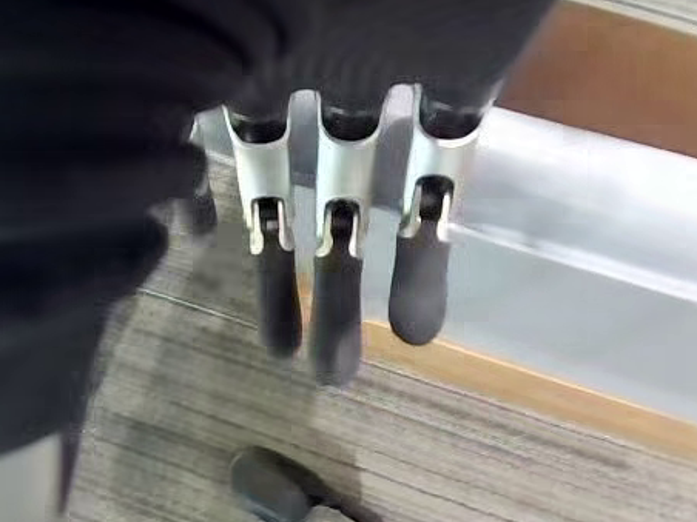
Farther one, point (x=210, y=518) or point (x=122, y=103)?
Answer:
Point (x=210, y=518).
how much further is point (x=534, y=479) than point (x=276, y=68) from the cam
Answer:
45.8 centimetres.
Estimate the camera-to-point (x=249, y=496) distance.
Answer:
51.1 centimetres.
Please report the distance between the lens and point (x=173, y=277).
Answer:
56.4 centimetres.
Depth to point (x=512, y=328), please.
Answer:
26.3 centimetres.
